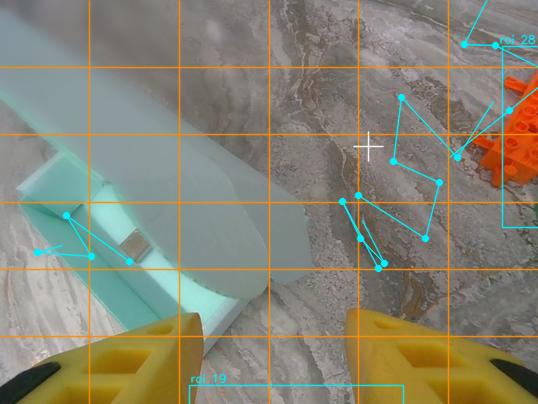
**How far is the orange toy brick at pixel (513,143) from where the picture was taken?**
21.7 centimeters

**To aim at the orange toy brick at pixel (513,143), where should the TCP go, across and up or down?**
16.2 centimeters right and 1.5 centimeters up

